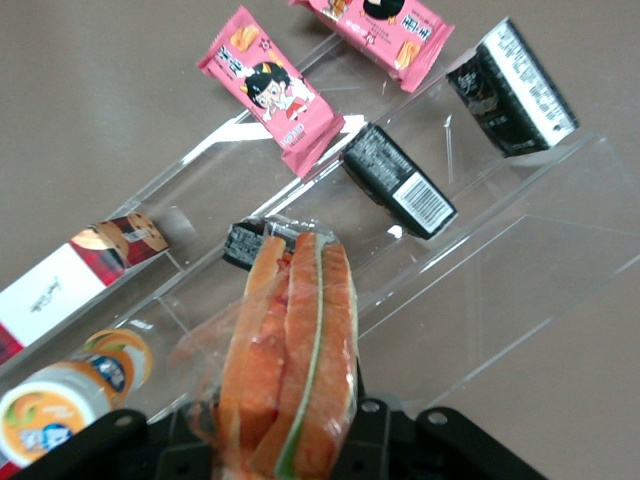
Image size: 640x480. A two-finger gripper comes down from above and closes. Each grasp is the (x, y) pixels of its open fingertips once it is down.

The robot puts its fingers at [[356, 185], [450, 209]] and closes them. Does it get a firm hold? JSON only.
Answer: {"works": false, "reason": "finger_hits_object"}

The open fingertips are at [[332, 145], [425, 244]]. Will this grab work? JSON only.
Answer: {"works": true}

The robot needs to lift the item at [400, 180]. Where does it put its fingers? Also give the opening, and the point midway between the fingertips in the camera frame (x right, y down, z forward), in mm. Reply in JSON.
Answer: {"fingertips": [[361, 214], [420, 155]], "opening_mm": 53, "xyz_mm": [43, -36, 249]}

